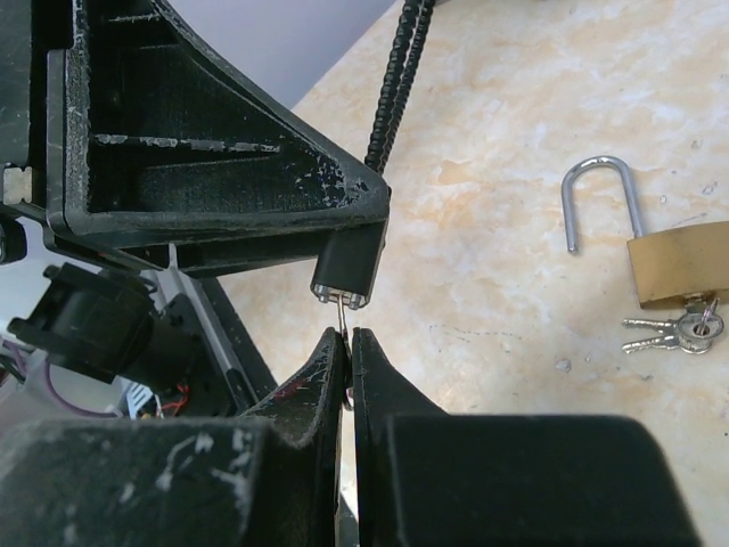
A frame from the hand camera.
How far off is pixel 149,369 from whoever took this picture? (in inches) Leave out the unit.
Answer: 15.8
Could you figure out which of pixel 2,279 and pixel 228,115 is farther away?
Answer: pixel 2,279
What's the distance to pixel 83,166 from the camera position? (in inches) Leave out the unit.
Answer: 4.3
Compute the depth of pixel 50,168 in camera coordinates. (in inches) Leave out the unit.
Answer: 4.3
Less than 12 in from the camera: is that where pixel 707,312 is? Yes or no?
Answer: Yes
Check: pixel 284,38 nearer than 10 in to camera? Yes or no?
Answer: No
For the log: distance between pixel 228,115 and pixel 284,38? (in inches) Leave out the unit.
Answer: 23.5
